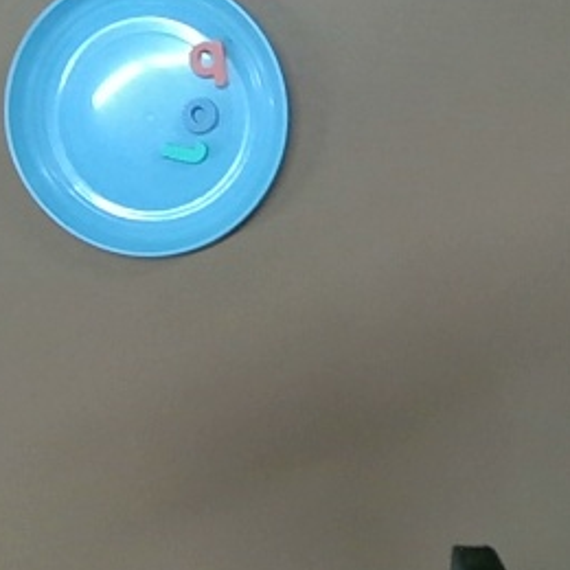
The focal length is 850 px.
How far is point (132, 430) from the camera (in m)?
0.65
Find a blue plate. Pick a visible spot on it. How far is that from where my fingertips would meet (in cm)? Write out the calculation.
Where the fingertips would meet: pixel (203, 565), depth ≈ 16.4 cm
Blue plate: pixel (145, 86), depth ≈ 60.4 cm
Ahead = object depth − fingertip depth = 60.4 − 16.4 = 44.0 cm
Right of the fingertips ≈ -6.8 cm
Down from the fingertips ≈ -17.4 cm
Distance = √(ahead² + right² + down²) = √(44.0² + (-6.8)² + (-17.4)²) = 47.8 cm
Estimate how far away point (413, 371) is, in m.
0.64
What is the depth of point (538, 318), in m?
0.63
